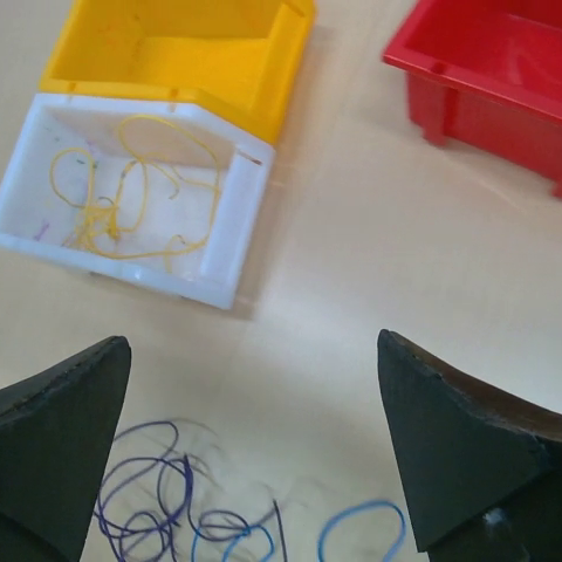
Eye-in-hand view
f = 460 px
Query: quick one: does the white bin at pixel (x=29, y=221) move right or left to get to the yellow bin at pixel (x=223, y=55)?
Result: right
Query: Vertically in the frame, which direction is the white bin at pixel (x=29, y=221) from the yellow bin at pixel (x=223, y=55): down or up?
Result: down
